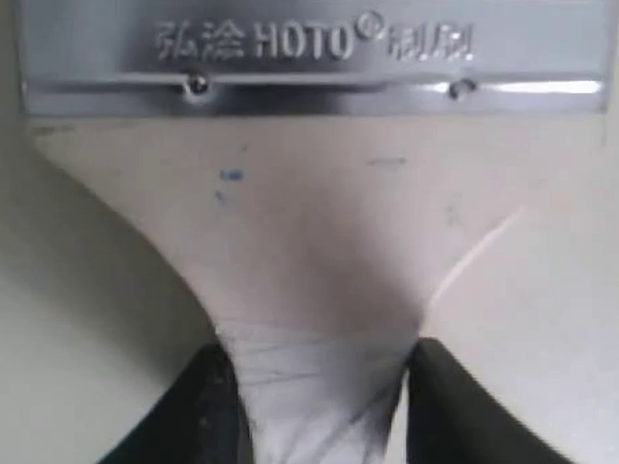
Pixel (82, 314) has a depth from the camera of 5.0 in.
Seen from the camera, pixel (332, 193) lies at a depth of 4.1 in.
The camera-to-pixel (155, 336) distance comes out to 5.0 in.
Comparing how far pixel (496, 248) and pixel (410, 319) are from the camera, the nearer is pixel (410, 319).
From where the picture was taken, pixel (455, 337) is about 5.3 in away.
